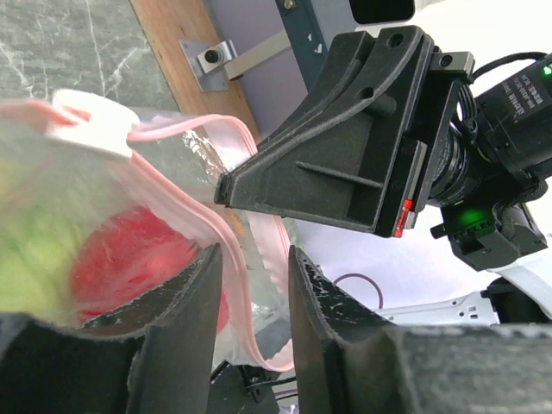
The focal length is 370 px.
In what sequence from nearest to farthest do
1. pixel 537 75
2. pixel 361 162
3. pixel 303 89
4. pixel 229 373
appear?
pixel 361 162
pixel 537 75
pixel 229 373
pixel 303 89

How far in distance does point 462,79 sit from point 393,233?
0.082 metres

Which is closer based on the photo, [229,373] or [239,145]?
[239,145]

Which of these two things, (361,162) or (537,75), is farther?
(537,75)

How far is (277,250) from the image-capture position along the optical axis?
16.9 centimetres

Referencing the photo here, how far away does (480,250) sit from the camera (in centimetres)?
27.9

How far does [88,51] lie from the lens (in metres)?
0.490

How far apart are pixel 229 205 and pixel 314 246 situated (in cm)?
75.5

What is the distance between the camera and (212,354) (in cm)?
13.1

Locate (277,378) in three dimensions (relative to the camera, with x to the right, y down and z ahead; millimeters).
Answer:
(2, 280, 604)

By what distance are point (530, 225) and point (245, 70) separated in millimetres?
515

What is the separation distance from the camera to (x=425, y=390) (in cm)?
3.2

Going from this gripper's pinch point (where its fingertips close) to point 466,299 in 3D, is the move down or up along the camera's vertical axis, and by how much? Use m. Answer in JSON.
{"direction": "down", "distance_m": 0.104}

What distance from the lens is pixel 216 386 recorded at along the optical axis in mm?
495

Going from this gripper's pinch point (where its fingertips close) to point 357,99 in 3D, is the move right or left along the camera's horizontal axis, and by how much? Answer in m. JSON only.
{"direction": "right", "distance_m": 0.046}

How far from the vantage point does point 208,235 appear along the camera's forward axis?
153 mm

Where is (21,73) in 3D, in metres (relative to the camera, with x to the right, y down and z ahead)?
(-0.279, -0.146, 0.400)

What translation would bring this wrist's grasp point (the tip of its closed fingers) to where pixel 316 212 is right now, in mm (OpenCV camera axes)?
(27, -16, 27)

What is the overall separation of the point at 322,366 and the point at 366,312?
2.2cm

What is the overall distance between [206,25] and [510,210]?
27.42 inches

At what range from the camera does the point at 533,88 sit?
0.702 ft

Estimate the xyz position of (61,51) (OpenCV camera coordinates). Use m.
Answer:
(-0.266, -0.193, 0.454)

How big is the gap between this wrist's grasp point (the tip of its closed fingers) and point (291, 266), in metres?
0.024

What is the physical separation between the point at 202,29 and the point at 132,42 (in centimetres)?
21.4

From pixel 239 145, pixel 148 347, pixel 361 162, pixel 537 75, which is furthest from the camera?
pixel 537 75

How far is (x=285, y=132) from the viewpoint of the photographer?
6.59 inches

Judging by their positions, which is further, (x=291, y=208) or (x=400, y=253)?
(x=400, y=253)
